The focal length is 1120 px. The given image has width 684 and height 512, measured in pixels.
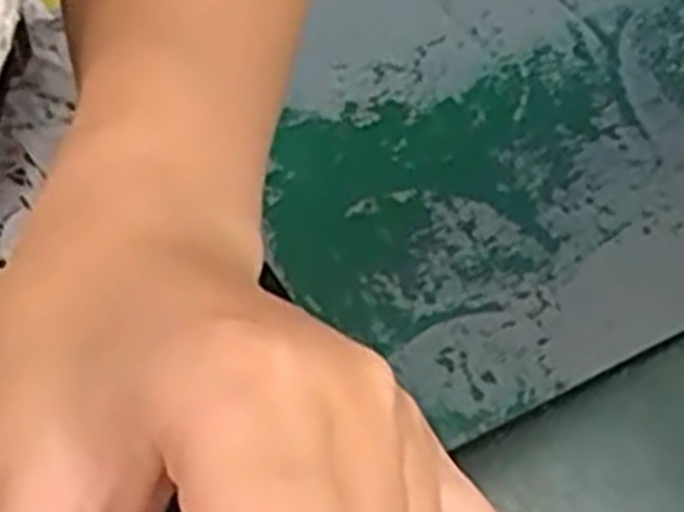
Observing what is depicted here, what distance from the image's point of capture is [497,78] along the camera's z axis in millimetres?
1342

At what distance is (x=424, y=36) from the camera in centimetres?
136.2

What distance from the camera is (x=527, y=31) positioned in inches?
54.39

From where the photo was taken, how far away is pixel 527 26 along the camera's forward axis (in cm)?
138.7

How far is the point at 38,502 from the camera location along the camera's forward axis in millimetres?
186

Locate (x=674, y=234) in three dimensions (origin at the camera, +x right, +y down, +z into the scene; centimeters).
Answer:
(38.6, -2.6, 126.4)

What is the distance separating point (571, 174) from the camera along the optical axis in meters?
1.287

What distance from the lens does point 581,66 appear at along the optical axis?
1361mm

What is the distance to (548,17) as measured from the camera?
1.403 meters

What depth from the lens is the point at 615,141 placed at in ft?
4.286

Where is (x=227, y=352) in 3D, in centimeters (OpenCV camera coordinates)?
(-1.7, 1.5, 17.1)

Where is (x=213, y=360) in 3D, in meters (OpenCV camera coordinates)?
(-0.019, 0.016, 0.170)
